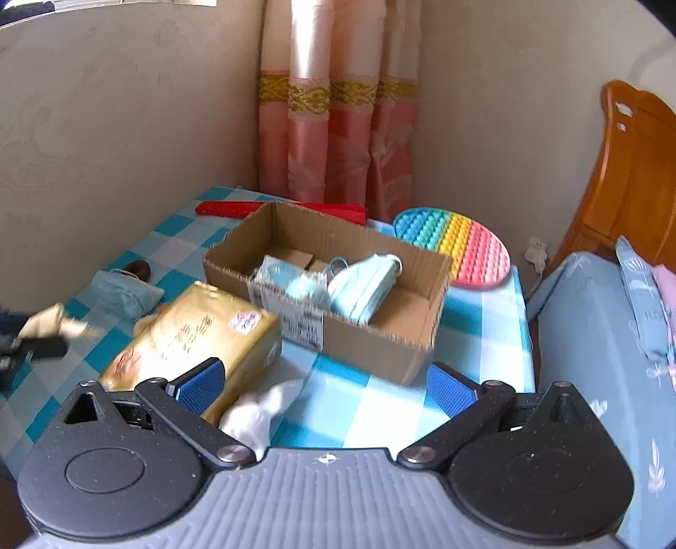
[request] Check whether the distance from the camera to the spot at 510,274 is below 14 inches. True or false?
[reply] False.
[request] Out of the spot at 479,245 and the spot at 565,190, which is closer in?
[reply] The spot at 479,245.
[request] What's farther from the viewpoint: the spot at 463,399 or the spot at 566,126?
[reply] The spot at 566,126.
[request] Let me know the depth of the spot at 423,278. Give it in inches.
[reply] Roughly 13.9 inches.
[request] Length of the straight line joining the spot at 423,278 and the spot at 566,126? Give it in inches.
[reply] Roughly 37.9 inches.
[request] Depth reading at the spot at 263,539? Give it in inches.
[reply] Roughly 1.4 inches.
